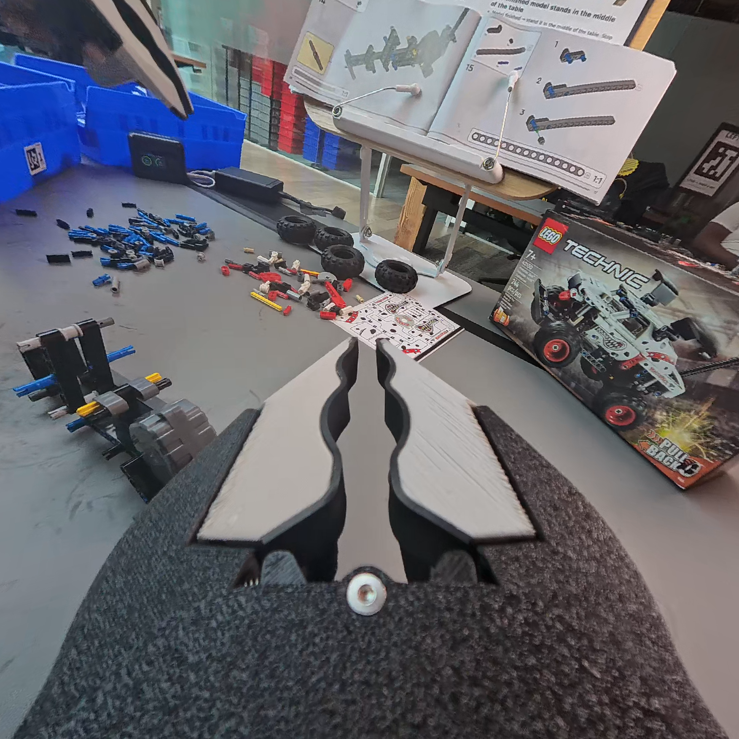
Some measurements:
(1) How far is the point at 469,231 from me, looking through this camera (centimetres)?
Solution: around 377.9 centimetres
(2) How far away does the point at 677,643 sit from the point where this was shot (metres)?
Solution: around 0.183 metres
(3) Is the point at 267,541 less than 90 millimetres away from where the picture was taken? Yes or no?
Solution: yes
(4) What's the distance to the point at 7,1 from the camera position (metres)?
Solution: around 0.274 metres
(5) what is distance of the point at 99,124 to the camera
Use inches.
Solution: around 20.2 inches
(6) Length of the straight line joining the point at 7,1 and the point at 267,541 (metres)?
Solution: around 0.468 metres
